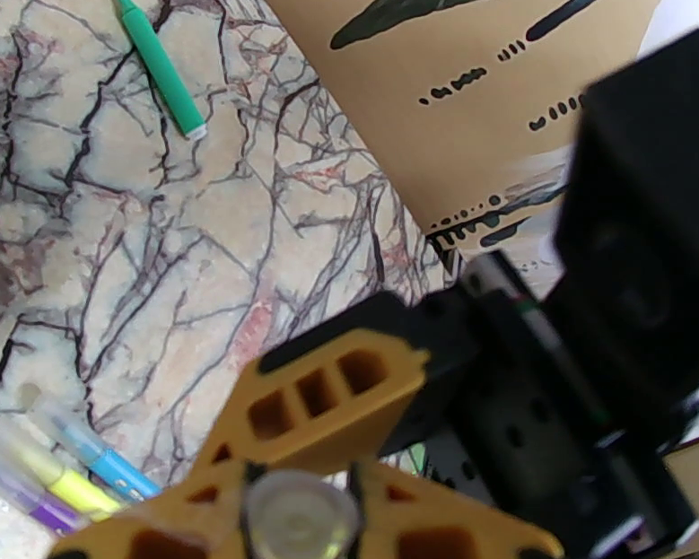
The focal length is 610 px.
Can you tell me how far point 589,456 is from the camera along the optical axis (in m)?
0.123

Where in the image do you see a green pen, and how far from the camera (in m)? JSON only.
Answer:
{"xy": [161, 65], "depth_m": 0.354}

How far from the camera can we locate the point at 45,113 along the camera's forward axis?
27.9 centimetres

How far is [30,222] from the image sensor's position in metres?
0.256

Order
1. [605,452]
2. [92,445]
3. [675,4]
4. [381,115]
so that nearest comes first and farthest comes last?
[605,452] < [92,445] < [675,4] < [381,115]

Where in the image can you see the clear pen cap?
(302, 527)

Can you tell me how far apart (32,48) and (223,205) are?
0.160 meters

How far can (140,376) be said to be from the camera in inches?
11.31

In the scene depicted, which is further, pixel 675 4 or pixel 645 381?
pixel 675 4

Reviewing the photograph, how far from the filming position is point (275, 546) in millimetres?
69

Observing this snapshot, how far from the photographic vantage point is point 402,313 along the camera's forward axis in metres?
0.141

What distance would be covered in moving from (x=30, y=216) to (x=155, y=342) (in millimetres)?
92

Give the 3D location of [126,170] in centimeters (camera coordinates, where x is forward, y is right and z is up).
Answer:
(32.1, -12.6, 6.0)

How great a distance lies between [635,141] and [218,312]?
1.007 feet

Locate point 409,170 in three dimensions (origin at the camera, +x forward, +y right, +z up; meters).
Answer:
(0.687, 0.070, 0.124)

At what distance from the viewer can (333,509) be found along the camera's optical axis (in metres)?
0.078

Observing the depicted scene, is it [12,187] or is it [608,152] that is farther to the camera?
[12,187]

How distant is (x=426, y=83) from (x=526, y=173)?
0.157m

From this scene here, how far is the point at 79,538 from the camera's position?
0.066m
